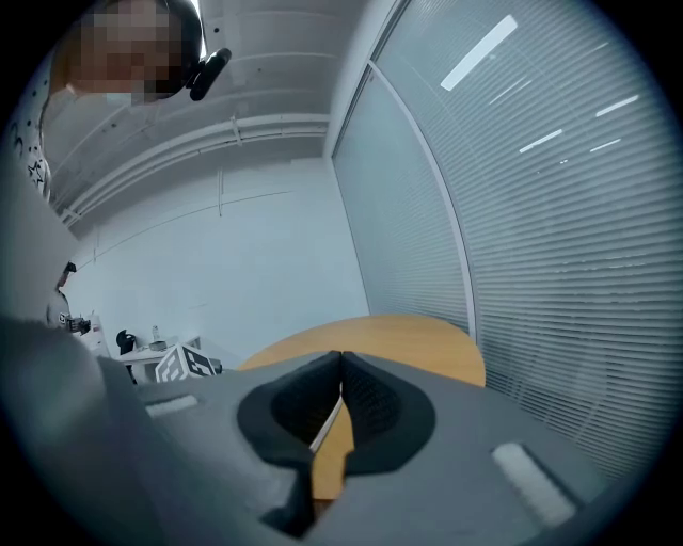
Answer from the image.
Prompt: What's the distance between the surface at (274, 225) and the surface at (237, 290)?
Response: About 827 millimetres.

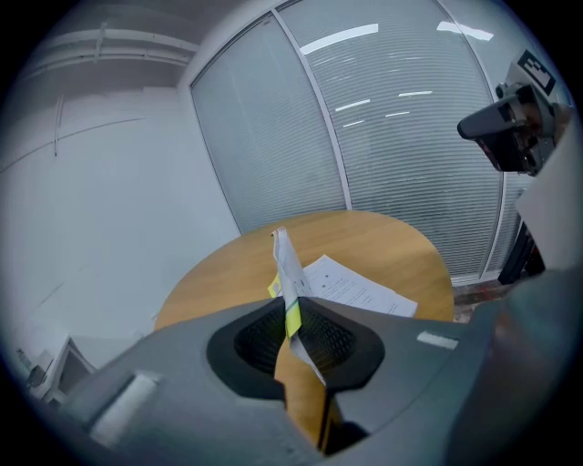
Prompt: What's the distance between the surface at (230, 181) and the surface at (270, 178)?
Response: About 460 millimetres.

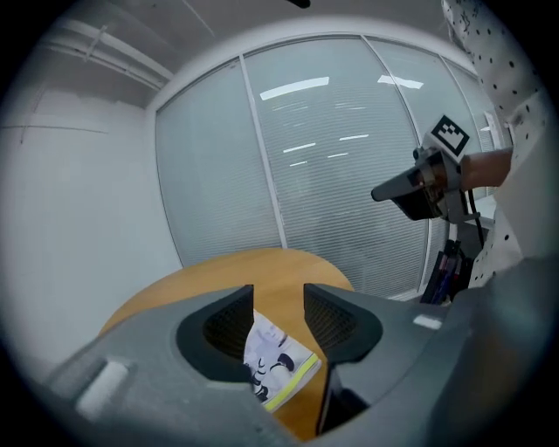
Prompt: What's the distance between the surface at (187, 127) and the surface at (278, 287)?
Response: About 1418 millimetres.

